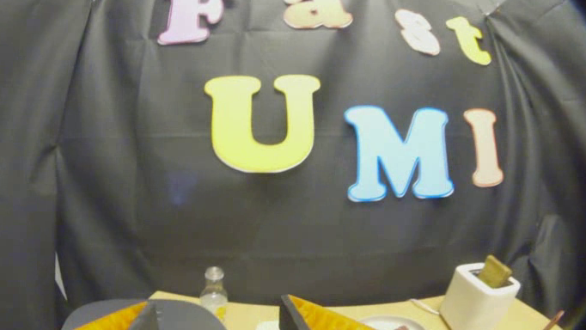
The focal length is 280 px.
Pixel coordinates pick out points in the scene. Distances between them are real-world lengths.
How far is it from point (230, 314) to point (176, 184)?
0.47 m

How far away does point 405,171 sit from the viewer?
83.7 centimetres

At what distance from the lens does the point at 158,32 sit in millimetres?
863

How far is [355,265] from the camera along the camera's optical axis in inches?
32.23

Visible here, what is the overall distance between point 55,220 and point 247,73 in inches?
34.85

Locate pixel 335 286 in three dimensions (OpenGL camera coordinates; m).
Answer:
(0.161, -0.440, -0.813)

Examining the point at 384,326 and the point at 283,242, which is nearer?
the point at 384,326

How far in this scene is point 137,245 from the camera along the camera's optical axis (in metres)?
0.74

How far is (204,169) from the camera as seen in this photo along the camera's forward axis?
0.78 metres

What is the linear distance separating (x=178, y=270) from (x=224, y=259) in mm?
161

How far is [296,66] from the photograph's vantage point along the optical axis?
86.8 cm

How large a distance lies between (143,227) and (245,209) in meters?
0.33

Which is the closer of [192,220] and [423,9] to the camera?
[192,220]

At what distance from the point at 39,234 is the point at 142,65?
2.556 ft

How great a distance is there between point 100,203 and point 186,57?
0.65 m

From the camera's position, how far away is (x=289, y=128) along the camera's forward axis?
0.82 metres

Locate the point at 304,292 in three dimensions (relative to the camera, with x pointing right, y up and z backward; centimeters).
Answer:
(6.1, -46.1, -80.3)

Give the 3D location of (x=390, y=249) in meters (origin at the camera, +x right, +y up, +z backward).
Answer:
(0.336, -0.305, -0.832)

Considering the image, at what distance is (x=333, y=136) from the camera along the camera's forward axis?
2.738ft

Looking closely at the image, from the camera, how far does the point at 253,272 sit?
2.564 ft

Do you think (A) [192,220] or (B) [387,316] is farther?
(A) [192,220]
